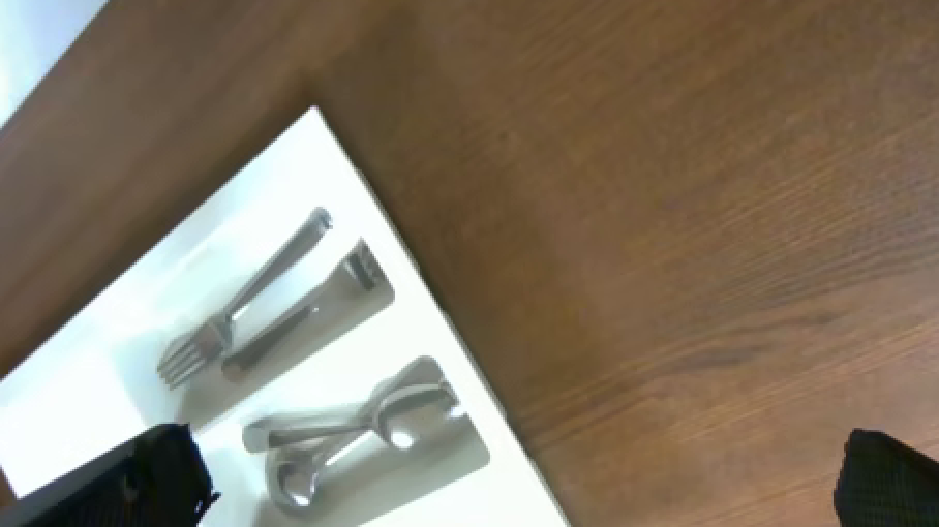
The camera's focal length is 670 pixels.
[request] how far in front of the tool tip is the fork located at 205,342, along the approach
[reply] ~12.8 inches
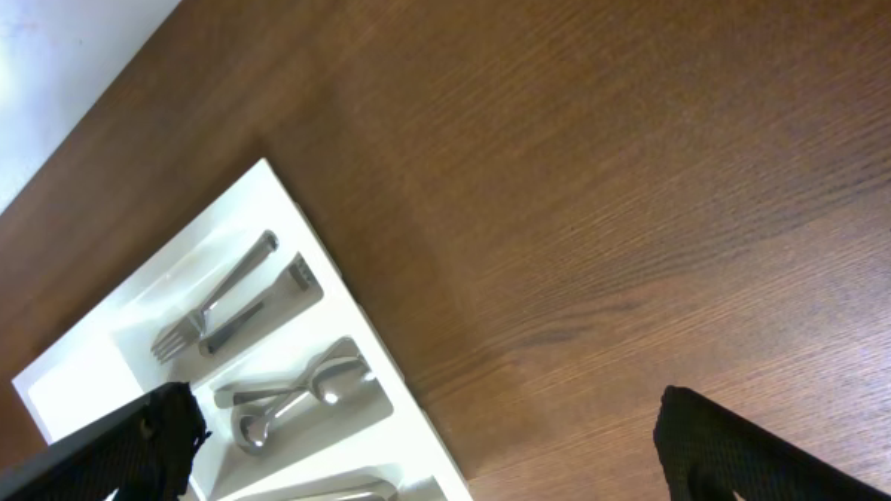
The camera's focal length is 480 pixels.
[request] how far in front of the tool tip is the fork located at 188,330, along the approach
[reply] ~12.5 inches
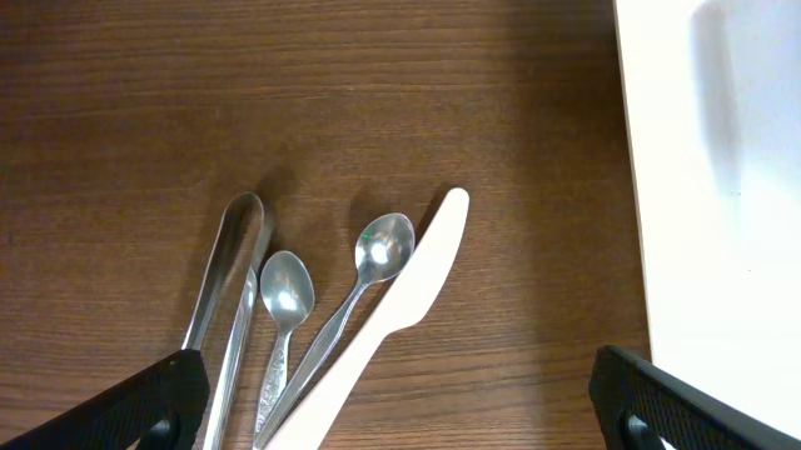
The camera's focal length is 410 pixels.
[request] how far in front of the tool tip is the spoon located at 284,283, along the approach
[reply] ~3.6 inches
